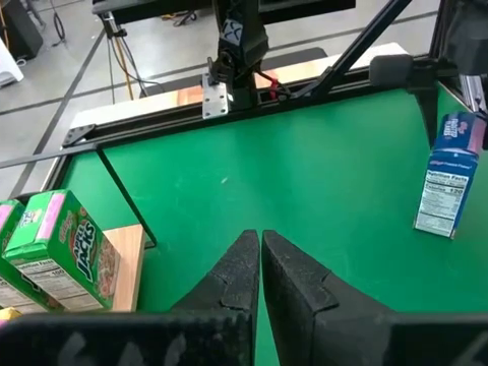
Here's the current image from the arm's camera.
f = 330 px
1. depth from camera for the blue box
31.7 centimetres.
2. So how long's the blue box?
13.9 centimetres.
